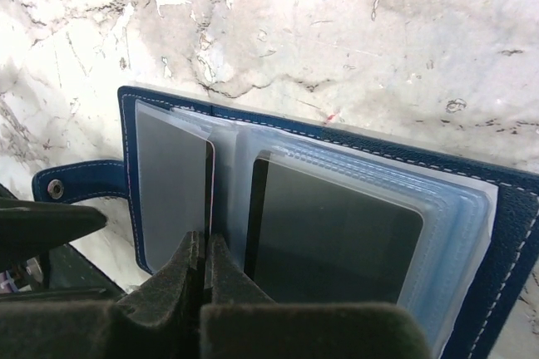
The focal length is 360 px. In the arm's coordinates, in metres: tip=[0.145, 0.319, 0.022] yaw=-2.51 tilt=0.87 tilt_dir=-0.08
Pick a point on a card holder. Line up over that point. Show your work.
Card holder: at (531, 196)
Going straight down, the gripper lands at: (225, 232)
Offset right in the picture: about 0.096 m
Offset up in the picture: about 0.040 m
Picture right, in the arm's axes = (cos(yaw), sin(yaw)) = (cos(-2.51), sin(-2.51)) = (-0.807, -0.590)
Picture up, in the arm's axes = (-sin(yaw), cos(yaw)) = (0.590, -0.807)
Move = offset right * picture right + offset up * picture up = 0.096 * (-0.807, -0.590) + 0.040 * (0.590, -0.807) = (-0.054, -0.089) m
New position = tip + move = (0.145, 0.319) + (-0.054, -0.089) = (0.091, 0.230) m
Distance to move = sqrt((-0.054)^2 + (-0.089)^2) = 0.104 m
Lined up before the move (within 0.02 m)? 0.104 >= 0.02, so no
